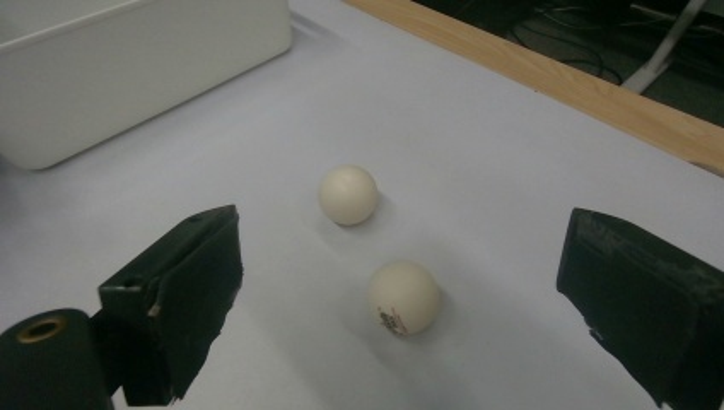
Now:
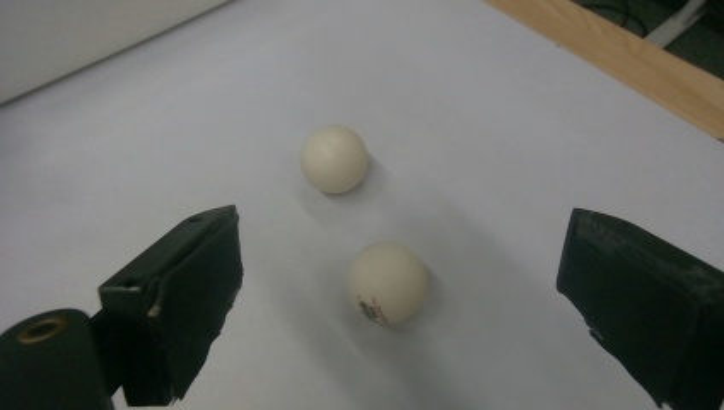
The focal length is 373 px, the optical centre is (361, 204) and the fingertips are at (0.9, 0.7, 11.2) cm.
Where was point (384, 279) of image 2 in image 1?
[402, 290]
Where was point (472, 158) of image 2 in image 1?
[471, 190]
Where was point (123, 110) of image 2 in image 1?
[158, 164]
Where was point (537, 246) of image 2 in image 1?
[537, 264]
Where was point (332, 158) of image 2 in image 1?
[346, 192]
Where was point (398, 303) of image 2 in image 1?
[413, 314]
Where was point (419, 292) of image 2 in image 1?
[432, 306]
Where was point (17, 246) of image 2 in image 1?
[63, 283]
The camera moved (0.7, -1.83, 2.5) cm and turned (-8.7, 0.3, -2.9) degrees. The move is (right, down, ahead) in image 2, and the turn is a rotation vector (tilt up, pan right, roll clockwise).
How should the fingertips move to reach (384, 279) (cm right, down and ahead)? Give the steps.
Match in image 1: (402, 290)
Lens distortion: small
Corrected for the turn = (402, 290) rotated by (8.7, -0.3, 2.9) degrees = (396, 234)
Disparity in y = 234 - 279 = -45 px
Pixels from centre = 234 - 204 = 30 px
Depth = (focal length * move down - pixels from centre * move ahead) / disparity = (373 * (-1.83) - 30 * 2.5) / (-45) = (-682.59 - 75) / (-45) = -757.59 / (-45) = 16.8 cm
Right of the camera = (x - centre x) * depth / focal length = (384 - 361) * 16.8 / 373 = 1.0 cm
Down from the camera = (y - centre y) * depth / focal length = (279 - 204) * 16.8 / 373 = 3.4 cm
Offset = (right, down, depth) - fingertips = (1.0, 3.4, 16.8) - (0.9, 0.7, 11.2) = (0.1, 2.7, 5.6) cm
If I closed now, would that point be between the fingertips? no
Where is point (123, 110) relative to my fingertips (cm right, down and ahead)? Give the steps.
Match in image 1: (158, 164)
Lens distortion: small
Corrected for the turn = (158, 164) rotated by (8.7, -0.3, 2.9) degrees = (153, 94)
Disparity in x = 153 - 123 = 30 px
Pixels from centre = 153 - 361 = -208 px
Depth = (focal length * move right - pixels from centre * move ahead) / disparity = (373 * 0.7 - (-208) * 2.5) / 30 = (261.1 - (-520)) / 30 = 781.1 / 30 = 26.0 cm
Right of the camera ≈ -16.8 cm
Down from the camera ≈ -6.6 cm
Offset = (right, down, depth) - fingertips = (-16.8, -6.6, 26.0) - (0.9, 0.7, 11.2) = (-17.7, -7.3, 14.8) cm
If I closed now, would that point be between the fingertips? no
